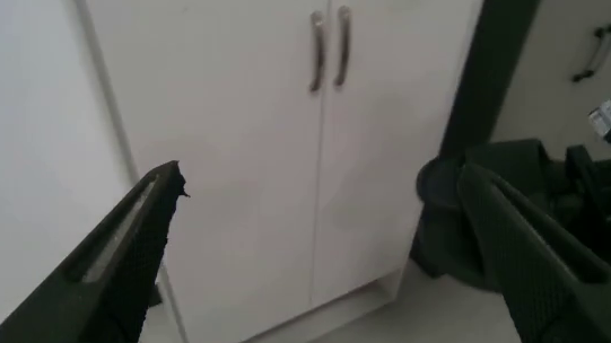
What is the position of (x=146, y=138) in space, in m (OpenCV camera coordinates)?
(-0.144, -0.030, 0.329)

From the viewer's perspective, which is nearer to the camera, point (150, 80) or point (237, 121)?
point (150, 80)

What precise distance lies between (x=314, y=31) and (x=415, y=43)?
5.90 inches

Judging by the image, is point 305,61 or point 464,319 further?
point 464,319

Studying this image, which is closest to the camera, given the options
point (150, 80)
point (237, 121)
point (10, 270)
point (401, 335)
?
point (150, 80)

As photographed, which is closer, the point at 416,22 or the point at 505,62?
the point at 416,22

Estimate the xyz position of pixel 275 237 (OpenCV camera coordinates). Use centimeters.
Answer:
(-4.3, 9.1, 50.2)

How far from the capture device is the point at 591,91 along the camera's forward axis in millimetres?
909

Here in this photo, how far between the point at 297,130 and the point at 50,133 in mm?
361

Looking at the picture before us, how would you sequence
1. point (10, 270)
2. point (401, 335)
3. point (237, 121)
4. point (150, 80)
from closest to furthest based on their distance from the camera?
point (150, 80) → point (237, 121) → point (10, 270) → point (401, 335)

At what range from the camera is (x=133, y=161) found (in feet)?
1.09

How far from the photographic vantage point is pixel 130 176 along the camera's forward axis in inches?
13.35

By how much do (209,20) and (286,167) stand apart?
0.619ft

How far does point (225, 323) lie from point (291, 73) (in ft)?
1.26

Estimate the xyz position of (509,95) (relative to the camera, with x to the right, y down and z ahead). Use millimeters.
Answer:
(390, -145, 724)

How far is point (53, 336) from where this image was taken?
2.50 inches

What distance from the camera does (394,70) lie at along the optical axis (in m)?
0.46

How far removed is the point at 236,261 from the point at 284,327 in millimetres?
346

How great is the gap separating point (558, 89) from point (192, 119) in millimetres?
828

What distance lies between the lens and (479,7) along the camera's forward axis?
1.549 feet

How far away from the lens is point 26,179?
1.701 ft

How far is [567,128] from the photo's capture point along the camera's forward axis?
96.5cm

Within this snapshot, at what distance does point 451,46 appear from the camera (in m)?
0.49
